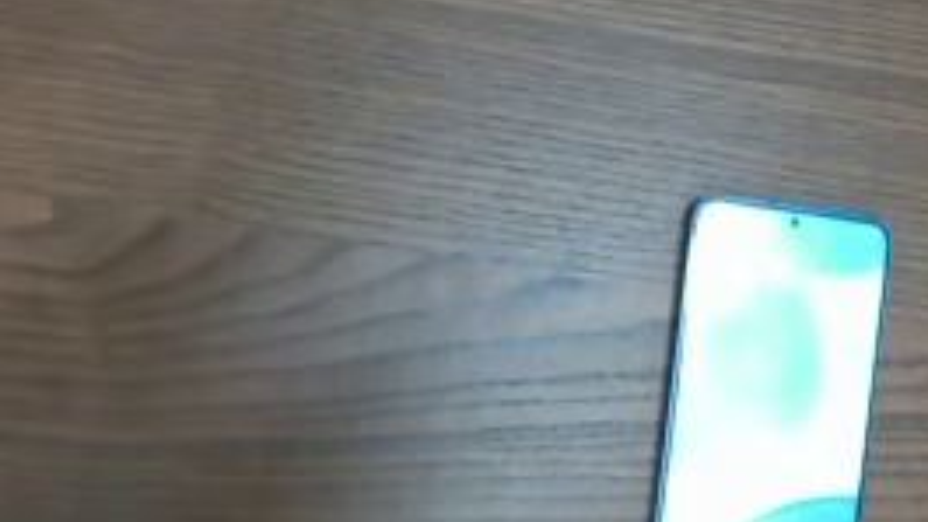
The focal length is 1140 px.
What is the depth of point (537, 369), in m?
0.410
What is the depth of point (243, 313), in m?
0.400
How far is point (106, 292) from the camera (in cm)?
39.5
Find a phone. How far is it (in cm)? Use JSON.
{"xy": [782, 289], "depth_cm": 41.2}
